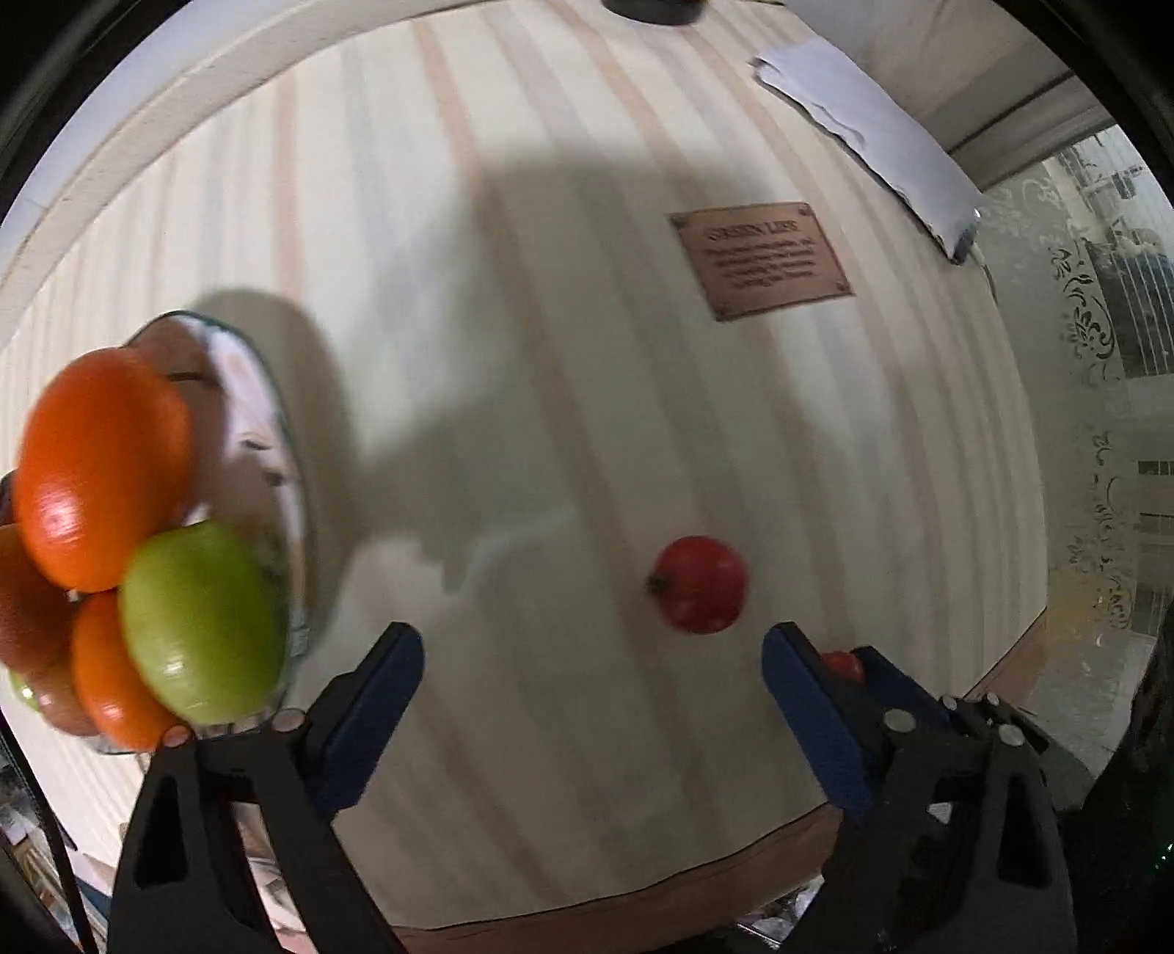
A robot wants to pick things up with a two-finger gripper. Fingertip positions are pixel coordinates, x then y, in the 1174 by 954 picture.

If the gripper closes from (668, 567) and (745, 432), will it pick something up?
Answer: No

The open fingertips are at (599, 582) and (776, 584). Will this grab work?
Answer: Yes

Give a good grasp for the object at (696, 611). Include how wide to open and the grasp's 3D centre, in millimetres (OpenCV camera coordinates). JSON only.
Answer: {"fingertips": [[647, 644], [734, 512]], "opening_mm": 52, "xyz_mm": [34, 26, 144]}

